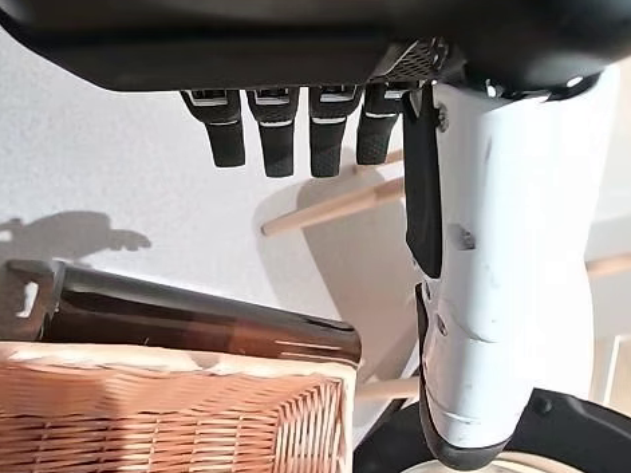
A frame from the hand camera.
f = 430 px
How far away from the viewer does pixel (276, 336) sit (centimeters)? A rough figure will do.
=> 34
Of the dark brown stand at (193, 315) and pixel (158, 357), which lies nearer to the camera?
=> pixel (158, 357)
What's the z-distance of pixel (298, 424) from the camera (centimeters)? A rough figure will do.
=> 33
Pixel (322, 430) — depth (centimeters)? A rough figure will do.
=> 32
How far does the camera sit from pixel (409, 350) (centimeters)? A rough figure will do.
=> 102
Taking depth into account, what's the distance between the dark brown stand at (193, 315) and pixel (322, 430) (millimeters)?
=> 122
